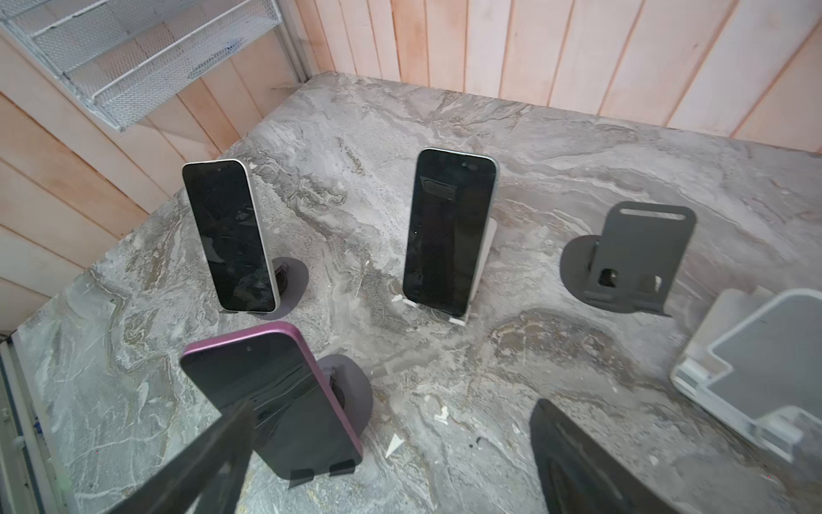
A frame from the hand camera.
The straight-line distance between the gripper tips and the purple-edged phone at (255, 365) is 10.6 cm.
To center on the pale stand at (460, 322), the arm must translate right.
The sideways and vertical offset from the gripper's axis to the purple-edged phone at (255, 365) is 7.6 cm left and 4.3 cm down.
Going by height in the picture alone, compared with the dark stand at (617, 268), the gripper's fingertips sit lower.
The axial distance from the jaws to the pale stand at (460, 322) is 16.0 cm.
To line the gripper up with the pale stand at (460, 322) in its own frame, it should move 7.1 cm right and 9.8 cm down.
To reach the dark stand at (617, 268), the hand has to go right.
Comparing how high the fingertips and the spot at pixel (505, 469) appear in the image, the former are higher.
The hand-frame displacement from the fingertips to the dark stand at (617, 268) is 19.6 cm right, 3.5 cm down and 14.8 cm forward.
